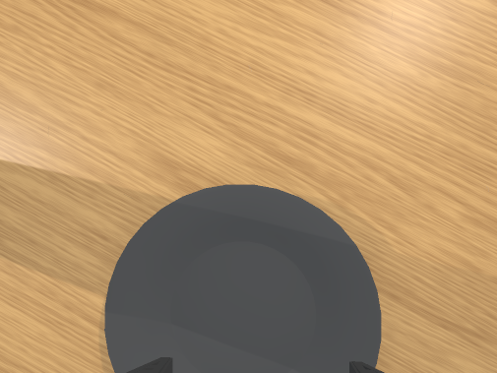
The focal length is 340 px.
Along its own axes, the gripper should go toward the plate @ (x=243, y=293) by 13 millimeters to the left and 16 millimeters up.
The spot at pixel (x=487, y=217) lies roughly 195 millimeters from the fingertips.
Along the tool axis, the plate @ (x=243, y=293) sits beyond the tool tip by 91 millimeters.
